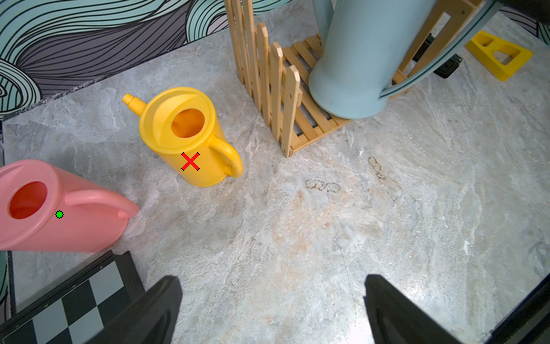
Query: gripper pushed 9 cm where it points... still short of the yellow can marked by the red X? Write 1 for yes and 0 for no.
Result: 1
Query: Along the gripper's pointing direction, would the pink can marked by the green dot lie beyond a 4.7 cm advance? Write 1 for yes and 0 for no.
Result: 1
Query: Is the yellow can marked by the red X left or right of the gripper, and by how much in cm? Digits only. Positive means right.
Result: -10.3
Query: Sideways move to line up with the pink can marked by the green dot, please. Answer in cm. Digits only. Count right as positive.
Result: -23.4
